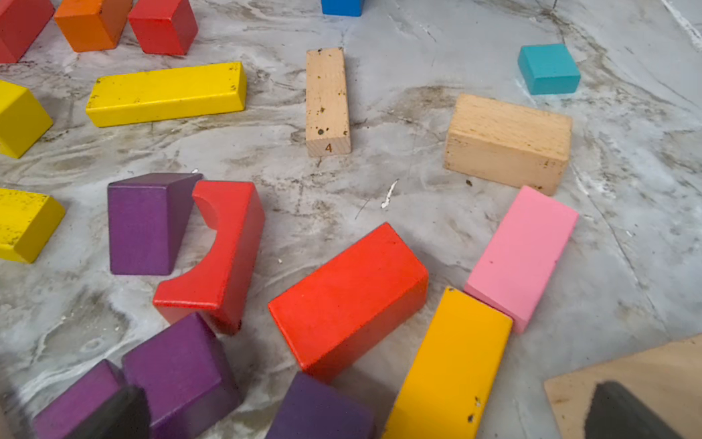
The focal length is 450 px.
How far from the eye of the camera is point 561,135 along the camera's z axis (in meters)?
0.215

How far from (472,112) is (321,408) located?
14.6 cm

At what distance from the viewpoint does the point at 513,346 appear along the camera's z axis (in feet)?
0.638

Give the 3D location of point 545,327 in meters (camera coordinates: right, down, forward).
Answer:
(0.084, 0.042, 0.197)

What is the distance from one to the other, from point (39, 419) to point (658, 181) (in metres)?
0.295

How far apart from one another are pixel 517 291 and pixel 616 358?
0.041 m

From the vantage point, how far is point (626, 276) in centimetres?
20.7

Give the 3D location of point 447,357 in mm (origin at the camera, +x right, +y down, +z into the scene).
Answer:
(38, 48, 181)

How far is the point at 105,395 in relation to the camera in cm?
18.7

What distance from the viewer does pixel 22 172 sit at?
0.874 ft

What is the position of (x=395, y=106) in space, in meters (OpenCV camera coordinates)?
(0.028, -0.066, 0.272)

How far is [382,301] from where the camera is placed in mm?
180

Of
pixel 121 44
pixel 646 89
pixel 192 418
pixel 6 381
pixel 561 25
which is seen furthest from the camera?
pixel 121 44

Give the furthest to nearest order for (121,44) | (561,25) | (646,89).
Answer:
(121,44)
(561,25)
(646,89)

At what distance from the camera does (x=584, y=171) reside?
0.782 ft

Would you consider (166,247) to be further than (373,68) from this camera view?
No

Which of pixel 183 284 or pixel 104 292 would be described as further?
pixel 104 292

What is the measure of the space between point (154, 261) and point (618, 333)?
21.1 centimetres

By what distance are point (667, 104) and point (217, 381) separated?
0.280 metres

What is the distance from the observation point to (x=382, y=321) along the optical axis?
18.6 cm

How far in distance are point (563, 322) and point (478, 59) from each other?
0.167 meters

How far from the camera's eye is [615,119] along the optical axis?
0.255 metres

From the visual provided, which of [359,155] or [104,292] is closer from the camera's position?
[104,292]
